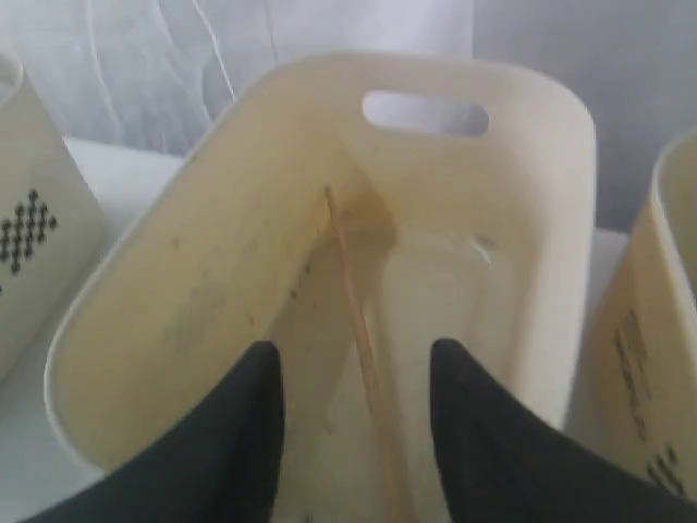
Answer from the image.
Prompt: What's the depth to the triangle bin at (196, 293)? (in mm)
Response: 282 mm

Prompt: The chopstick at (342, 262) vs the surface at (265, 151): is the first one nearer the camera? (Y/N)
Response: N

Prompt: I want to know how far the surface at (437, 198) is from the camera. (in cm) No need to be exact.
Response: 37 cm

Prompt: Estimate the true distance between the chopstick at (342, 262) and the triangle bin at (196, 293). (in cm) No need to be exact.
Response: 13 cm

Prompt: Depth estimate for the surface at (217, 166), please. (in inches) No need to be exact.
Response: 11 in

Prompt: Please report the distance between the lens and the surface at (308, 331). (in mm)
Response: 351 mm

